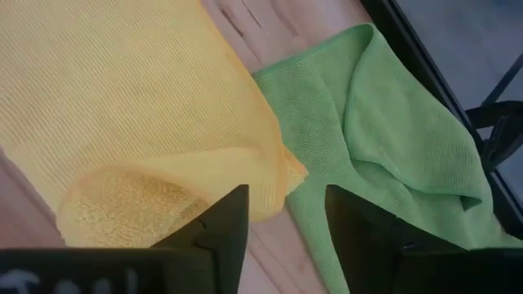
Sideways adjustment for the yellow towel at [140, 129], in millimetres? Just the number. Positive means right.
-92
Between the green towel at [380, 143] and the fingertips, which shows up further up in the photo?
The green towel at [380, 143].
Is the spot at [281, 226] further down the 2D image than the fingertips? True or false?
True.
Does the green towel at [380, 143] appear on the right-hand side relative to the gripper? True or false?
True.
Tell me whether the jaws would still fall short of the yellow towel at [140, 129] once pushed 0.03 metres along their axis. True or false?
True.
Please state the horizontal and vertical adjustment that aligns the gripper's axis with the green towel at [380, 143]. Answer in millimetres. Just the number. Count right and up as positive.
(96, -24)
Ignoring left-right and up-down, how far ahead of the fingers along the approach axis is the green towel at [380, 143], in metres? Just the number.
0.132
